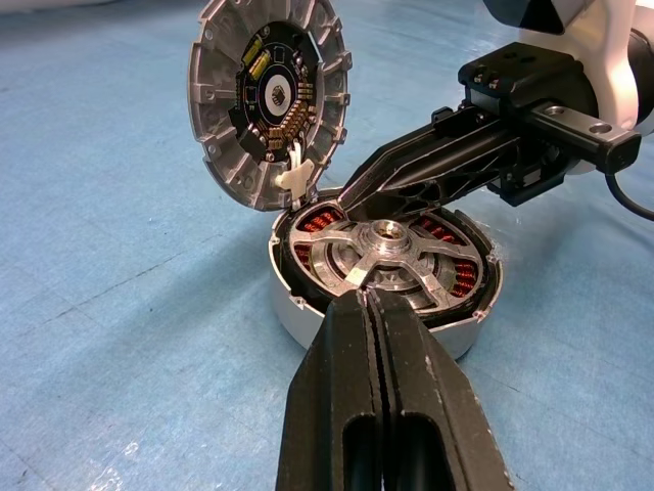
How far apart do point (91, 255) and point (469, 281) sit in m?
0.169

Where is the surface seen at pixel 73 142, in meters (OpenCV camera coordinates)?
(-0.164, -0.069, 0.256)

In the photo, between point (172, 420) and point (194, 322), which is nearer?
point (172, 420)

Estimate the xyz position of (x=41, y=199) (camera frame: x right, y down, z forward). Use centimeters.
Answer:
(-15.3, -2.7, 21.3)

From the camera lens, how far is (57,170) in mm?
233

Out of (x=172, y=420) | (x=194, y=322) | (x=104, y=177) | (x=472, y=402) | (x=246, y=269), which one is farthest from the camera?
(x=104, y=177)

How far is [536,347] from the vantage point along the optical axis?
0.174 m

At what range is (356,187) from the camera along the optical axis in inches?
6.53

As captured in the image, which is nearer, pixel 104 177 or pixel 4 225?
pixel 4 225

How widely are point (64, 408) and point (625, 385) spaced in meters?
0.214

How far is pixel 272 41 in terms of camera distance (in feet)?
0.485

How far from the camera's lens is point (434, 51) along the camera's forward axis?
1.532 ft

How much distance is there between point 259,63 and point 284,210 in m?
0.059

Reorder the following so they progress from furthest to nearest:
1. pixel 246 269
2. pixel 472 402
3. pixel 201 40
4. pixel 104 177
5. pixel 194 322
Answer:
pixel 104 177 > pixel 246 269 > pixel 194 322 > pixel 201 40 > pixel 472 402

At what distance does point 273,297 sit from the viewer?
0.526 ft

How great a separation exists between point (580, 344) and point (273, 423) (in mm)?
138

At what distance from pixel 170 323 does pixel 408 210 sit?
108 mm

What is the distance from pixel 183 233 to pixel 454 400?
172 mm

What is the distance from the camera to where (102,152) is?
0.251 meters

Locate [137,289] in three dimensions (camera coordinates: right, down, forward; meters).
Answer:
(-0.083, 0.018, 0.176)

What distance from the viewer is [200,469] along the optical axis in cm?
12.7

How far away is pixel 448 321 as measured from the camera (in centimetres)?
14.0

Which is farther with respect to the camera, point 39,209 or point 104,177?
point 104,177
